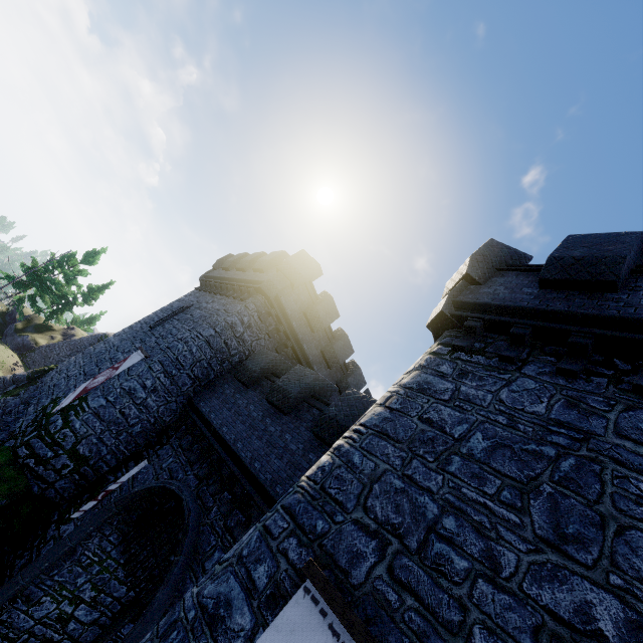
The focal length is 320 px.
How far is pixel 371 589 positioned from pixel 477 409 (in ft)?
10.8

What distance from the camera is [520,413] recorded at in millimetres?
5355

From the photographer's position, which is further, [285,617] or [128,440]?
[128,440]

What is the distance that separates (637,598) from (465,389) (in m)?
3.38

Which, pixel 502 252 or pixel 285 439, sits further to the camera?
pixel 285 439

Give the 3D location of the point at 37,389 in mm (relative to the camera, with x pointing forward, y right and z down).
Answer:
(16312, -14401, 3441)

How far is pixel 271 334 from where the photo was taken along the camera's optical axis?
1648 centimetres

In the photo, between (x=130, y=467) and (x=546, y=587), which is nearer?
(x=546, y=587)

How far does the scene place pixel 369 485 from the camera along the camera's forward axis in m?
5.25

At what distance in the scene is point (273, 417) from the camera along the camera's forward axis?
11.2 metres

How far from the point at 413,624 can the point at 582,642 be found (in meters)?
1.59

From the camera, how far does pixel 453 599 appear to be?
368cm

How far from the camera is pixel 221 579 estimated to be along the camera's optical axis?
4.84 m

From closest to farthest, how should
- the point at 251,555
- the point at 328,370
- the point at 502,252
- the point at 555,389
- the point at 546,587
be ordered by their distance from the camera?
the point at 546,587
the point at 251,555
the point at 555,389
the point at 502,252
the point at 328,370

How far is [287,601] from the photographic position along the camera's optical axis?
4.27 metres

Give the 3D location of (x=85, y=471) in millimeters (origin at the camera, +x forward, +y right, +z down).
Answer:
(12555, -9200, 5865)

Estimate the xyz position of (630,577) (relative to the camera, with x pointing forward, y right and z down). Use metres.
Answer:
(3.32, 3.19, 2.64)

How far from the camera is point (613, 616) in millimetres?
3139

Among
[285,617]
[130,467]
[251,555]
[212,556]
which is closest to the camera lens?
[285,617]

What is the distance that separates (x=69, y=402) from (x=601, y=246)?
18031 millimetres

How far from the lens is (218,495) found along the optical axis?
9.79 meters

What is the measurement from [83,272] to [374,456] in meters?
38.0

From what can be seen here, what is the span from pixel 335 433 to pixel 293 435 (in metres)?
1.71
